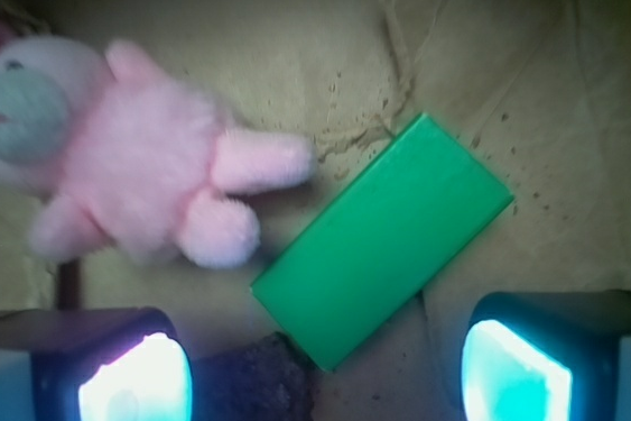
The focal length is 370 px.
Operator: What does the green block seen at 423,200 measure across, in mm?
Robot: 28 millimetres.
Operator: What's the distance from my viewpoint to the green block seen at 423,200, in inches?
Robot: 3.3 inches.
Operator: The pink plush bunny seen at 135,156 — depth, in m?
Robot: 0.075 metres.
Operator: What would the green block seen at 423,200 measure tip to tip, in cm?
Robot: 6.0 centimetres.
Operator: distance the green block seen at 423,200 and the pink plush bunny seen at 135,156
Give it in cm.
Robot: 6.3 centimetres.
